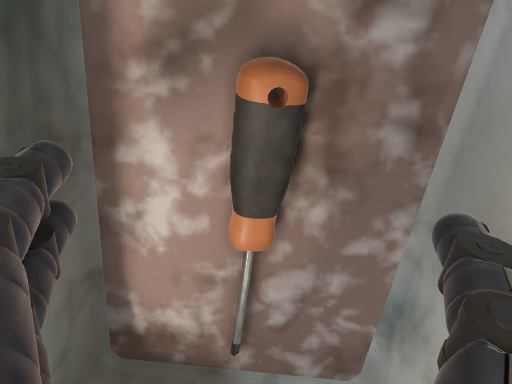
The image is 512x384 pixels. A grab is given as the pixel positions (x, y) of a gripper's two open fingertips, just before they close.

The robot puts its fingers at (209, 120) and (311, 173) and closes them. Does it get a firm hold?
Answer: Yes

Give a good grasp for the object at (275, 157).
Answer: [[210, 150], [311, 166]]

